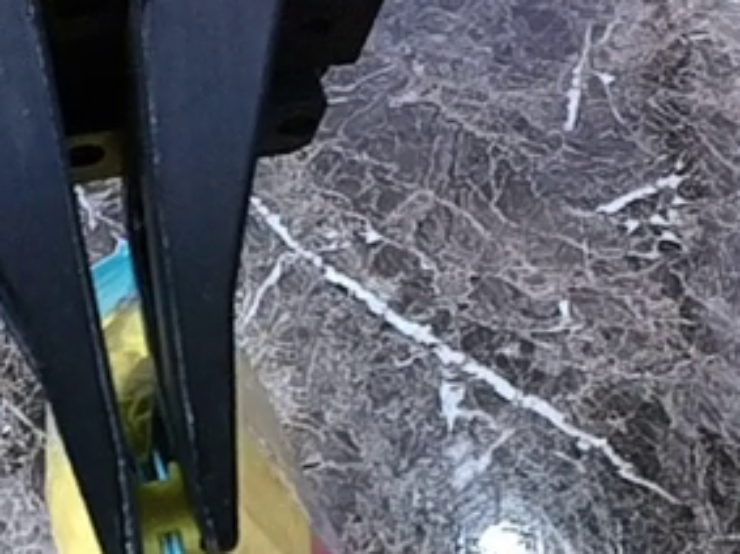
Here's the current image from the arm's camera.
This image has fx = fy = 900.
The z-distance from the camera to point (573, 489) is 28 centimeters.
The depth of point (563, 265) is 34 centimeters.
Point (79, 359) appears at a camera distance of 10 centimeters.
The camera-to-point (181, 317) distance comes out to 11 centimeters.
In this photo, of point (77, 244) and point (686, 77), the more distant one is point (686, 77).
